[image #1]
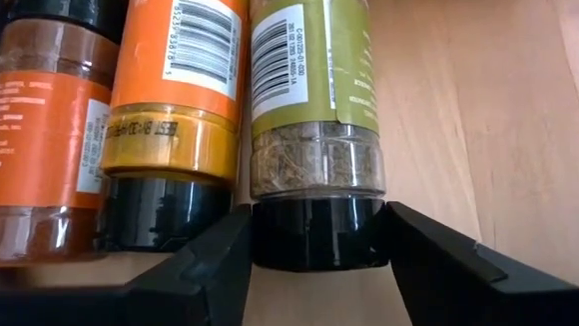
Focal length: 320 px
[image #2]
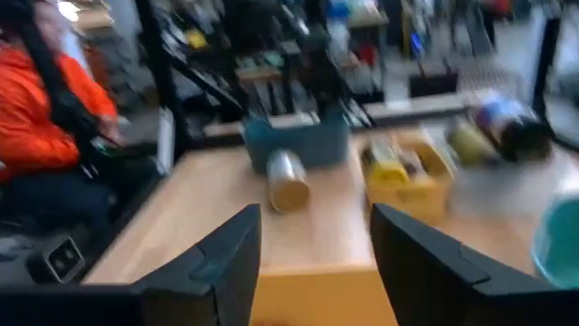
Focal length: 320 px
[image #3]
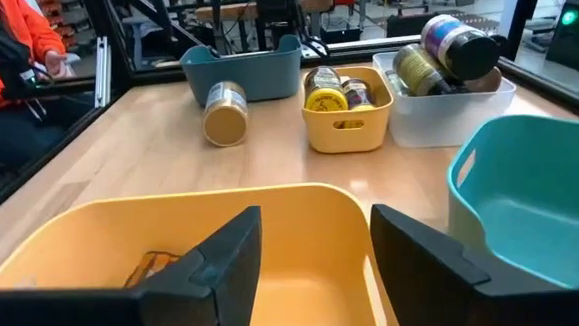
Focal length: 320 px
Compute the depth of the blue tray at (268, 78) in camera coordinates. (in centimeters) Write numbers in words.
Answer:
Fifty-four centimetres
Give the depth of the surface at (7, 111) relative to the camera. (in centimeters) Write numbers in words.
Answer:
Seventy centimetres
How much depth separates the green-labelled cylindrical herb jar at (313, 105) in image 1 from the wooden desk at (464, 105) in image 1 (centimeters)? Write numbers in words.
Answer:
Four centimetres
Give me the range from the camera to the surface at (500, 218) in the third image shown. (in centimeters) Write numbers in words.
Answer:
Twenty-eight centimetres
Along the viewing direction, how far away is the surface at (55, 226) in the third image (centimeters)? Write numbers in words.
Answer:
Twenty-one centimetres
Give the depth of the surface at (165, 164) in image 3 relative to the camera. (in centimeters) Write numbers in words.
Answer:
Forty-one centimetres
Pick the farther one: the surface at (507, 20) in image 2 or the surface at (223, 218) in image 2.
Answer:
The surface at (507, 20) in image 2
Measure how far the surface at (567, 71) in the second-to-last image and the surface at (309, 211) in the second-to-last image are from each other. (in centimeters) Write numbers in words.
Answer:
Four hundred two centimetres
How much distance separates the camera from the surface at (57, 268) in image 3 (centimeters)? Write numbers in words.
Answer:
Twenty centimetres
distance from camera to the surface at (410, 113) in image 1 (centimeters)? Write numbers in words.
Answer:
Fourteen centimetres
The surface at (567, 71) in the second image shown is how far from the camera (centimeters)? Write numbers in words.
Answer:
Three hundred twenty-five centimetres
